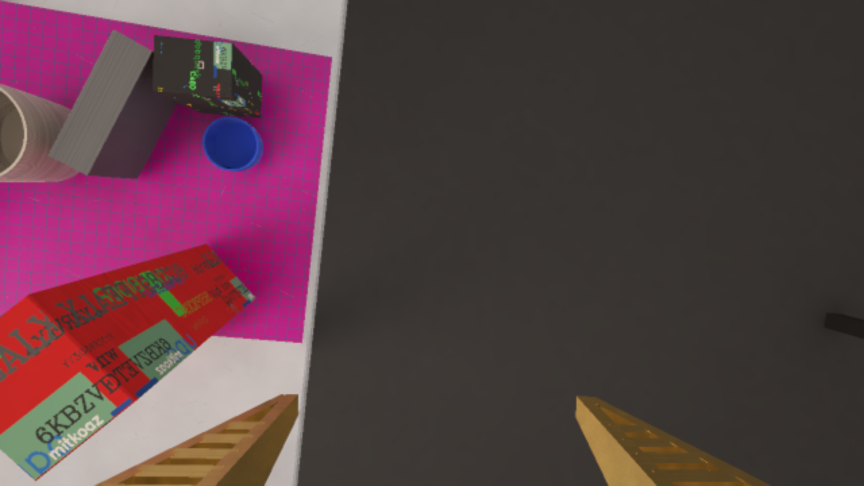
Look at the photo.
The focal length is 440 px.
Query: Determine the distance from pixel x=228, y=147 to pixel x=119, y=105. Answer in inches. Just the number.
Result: 3.4
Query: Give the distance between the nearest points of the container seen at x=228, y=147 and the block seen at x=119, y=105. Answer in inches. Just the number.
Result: 1.5
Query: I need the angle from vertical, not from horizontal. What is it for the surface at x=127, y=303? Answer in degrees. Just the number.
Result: 0
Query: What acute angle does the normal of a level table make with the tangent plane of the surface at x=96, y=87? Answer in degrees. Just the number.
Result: 90
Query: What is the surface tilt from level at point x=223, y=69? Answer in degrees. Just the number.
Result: 0
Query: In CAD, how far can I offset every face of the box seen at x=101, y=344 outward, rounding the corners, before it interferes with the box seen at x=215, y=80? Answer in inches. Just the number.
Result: 4.5
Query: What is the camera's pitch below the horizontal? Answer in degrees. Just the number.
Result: 80
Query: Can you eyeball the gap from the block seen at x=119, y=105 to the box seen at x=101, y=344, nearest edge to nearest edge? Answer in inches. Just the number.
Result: 3.1
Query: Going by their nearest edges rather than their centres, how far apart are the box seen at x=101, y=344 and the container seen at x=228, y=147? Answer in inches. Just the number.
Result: 2.7
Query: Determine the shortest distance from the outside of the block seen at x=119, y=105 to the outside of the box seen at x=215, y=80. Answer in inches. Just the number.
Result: 0.3
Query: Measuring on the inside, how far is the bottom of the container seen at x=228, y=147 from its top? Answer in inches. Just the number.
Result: 0.7
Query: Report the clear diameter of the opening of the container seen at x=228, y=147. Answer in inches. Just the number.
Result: 1.6
